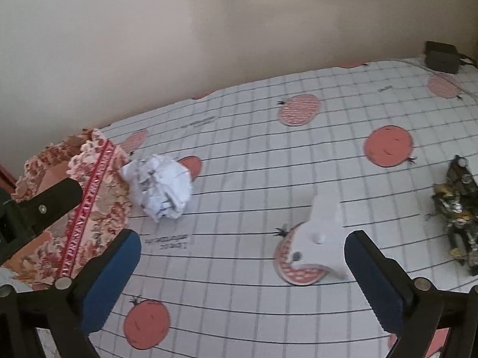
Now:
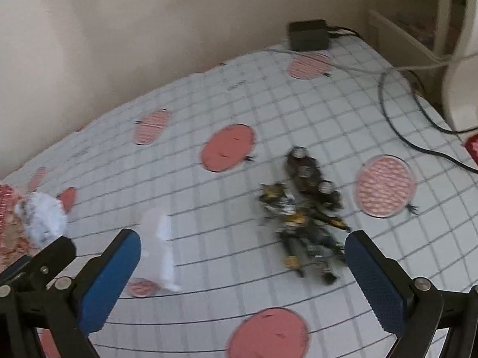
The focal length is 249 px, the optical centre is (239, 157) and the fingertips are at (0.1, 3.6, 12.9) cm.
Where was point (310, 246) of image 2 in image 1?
[472, 240]
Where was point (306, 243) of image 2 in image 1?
[469, 237]
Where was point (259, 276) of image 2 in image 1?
[424, 266]
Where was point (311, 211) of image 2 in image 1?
[470, 212]
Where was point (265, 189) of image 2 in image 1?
[441, 188]
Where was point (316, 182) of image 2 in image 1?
[475, 188]
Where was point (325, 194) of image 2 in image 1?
out of view
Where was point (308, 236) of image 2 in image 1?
[470, 232]
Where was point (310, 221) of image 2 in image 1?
[473, 219]
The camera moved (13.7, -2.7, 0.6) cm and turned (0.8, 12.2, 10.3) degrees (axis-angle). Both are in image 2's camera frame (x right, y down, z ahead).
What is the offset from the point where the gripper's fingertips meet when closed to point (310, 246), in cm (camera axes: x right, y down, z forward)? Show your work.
Same point in image 1: (472, 240)
Lens distortion: too large to triangulate
Depth by eye ≈ 18.1 cm
Right of the camera ≈ 5.6 cm
Down from the camera ≈ 7.0 cm
Offset = (right, down, depth) - fingertips = (5.6, 7.0, 18.1) - (0.1, 3.6, 12.9) = (5.5, 3.4, 5.2) cm
Would the fingertips close on that exact spot? no
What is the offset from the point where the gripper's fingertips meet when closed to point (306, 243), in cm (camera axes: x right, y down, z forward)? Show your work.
Same point in image 1: (469, 237)
Lens distortion: too large to triangulate
Depth by eye ≈ 18.3 cm
Right of the camera ≈ 5.2 cm
Down from the camera ≈ 6.7 cm
Offset = (right, down, depth) - fingertips = (5.2, 6.7, 18.3) - (0.1, 3.6, 12.9) = (5.1, 3.1, 5.4) cm
Would the fingertips close on that exact spot? no
